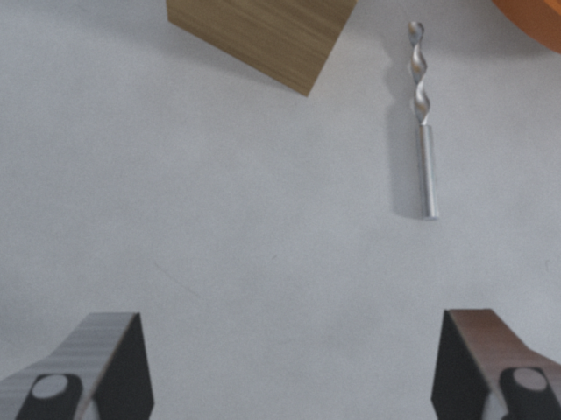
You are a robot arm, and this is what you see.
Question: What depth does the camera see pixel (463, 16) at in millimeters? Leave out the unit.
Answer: 168

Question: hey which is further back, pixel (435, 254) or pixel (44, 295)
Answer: pixel (435, 254)

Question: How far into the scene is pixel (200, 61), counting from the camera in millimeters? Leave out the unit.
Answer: 146

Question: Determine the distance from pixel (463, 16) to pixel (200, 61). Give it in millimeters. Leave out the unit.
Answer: 100

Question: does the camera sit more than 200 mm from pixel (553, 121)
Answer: no

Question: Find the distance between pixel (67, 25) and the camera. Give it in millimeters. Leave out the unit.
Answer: 141

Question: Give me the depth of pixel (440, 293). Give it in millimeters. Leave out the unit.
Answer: 144

